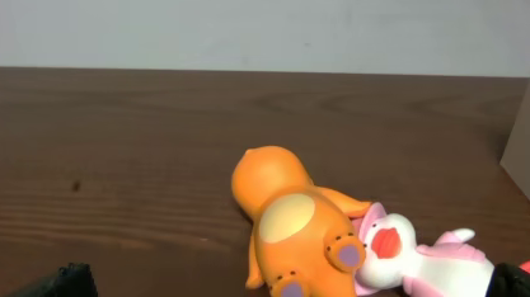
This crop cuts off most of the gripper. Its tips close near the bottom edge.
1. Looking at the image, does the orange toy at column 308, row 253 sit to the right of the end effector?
yes
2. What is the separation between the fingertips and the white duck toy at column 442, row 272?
19.6 cm
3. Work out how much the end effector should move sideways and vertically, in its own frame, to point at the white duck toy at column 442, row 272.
right 9.9 cm; down 11.5 cm
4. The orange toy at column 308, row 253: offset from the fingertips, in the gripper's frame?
right 1.4 cm; down 9.6 cm; forward 11.9 cm
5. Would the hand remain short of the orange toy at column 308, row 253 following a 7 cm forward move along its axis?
yes
